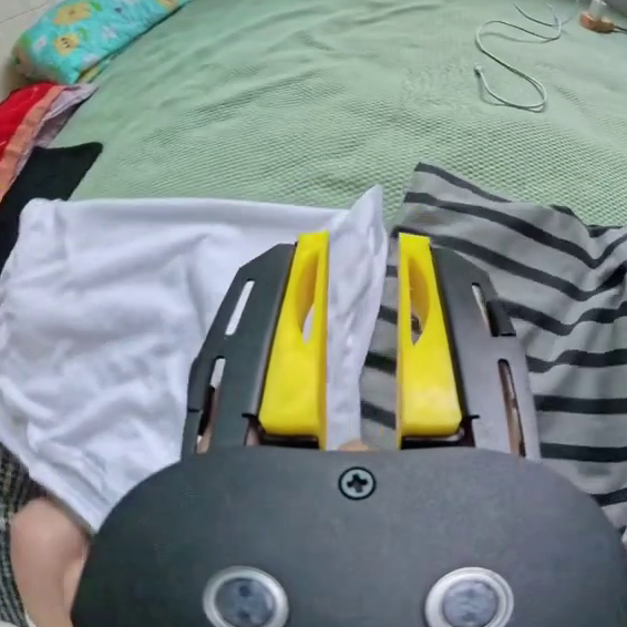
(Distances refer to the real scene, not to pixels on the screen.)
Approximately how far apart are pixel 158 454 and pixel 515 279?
1.086 feet

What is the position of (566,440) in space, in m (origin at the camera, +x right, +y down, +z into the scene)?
(0.163, 0.097, 0.158)

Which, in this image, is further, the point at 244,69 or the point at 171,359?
the point at 244,69

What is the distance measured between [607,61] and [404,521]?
78.5 centimetres

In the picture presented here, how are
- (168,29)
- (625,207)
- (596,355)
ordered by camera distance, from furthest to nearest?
1. (168,29)
2. (625,207)
3. (596,355)

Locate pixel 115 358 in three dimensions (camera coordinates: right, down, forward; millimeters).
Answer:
(-199, 52, 285)

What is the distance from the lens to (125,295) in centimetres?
29.4

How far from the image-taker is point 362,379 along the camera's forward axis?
0.668 feet

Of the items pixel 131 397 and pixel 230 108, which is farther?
pixel 230 108

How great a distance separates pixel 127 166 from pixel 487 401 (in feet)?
1.553

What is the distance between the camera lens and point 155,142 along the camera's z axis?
367 millimetres

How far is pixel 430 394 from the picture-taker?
6.6 cm

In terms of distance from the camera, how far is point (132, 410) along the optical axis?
270mm

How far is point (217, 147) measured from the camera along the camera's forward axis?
336 millimetres

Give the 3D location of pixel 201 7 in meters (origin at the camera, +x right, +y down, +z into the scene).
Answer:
(-0.375, -0.821, 0.569)

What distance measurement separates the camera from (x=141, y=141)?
378mm

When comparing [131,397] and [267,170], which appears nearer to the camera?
[131,397]

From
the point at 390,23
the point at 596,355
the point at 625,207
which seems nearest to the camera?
the point at 596,355

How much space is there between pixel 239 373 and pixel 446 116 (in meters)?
0.367

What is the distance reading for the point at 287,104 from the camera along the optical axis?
1.142 feet

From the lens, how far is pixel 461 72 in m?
0.328

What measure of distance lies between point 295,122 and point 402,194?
6.91 inches

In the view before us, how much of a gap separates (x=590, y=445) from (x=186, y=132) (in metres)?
0.536
